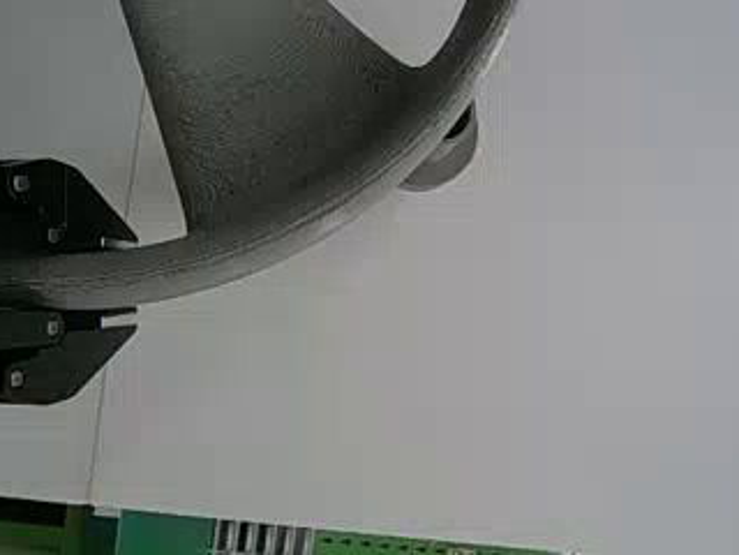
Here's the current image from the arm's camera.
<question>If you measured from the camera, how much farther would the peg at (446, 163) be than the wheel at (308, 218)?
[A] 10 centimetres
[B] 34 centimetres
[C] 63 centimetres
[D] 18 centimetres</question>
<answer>D</answer>
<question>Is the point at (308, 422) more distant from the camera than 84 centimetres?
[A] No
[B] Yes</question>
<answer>A</answer>
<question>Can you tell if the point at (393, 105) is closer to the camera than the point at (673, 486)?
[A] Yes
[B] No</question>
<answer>A</answer>
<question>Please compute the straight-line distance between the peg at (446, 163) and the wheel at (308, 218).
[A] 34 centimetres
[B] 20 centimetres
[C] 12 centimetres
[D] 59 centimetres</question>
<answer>B</answer>
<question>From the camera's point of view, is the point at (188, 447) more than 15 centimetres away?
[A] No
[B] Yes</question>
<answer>B</answer>
